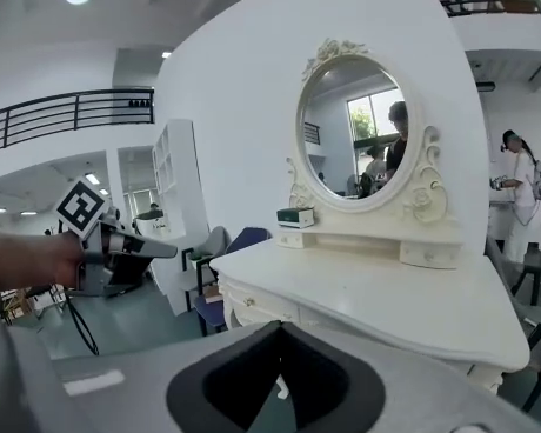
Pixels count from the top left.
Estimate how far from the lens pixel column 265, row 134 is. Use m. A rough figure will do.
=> 0.94
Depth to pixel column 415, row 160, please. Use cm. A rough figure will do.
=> 46
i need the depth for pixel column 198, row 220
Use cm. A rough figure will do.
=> 170
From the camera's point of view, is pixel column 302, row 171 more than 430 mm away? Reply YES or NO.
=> YES
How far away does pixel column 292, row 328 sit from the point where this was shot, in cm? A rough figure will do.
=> 9
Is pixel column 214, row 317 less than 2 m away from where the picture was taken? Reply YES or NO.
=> YES
